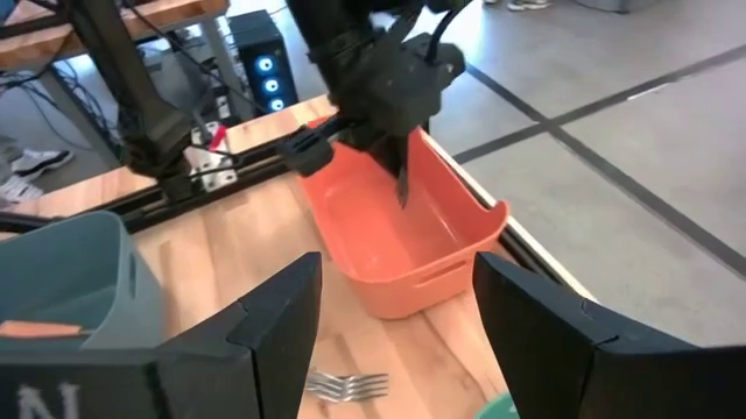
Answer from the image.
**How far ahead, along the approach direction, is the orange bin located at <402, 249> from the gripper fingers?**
35.1 centimetres

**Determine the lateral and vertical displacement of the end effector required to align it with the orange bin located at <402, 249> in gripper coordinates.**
3.0 centimetres right and 17.2 centimetres down

